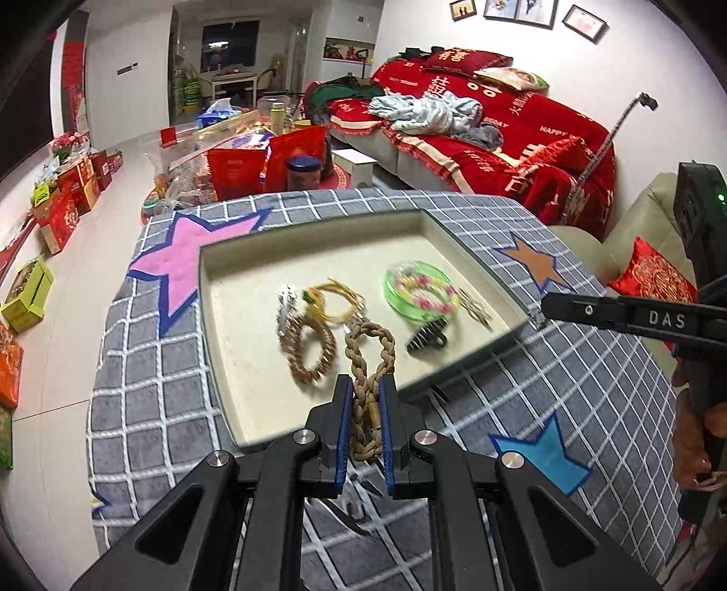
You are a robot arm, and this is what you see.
Now determine: the red-covered sofa @ (521, 129) or the shallow cream tray @ (236, 328), which is farther from the camera? Tell me briefly.
The red-covered sofa.
How far from the camera would you say the jar @ (302, 173) is? Tell me briefly.
Around 26 inches.
How far into the scene is point (472, 231), counting from the camera? Tell me briefly.
Estimated at 17 inches.
camera to point (217, 181) distance pls
Tell me briefly.
Somewhere near 24 inches.
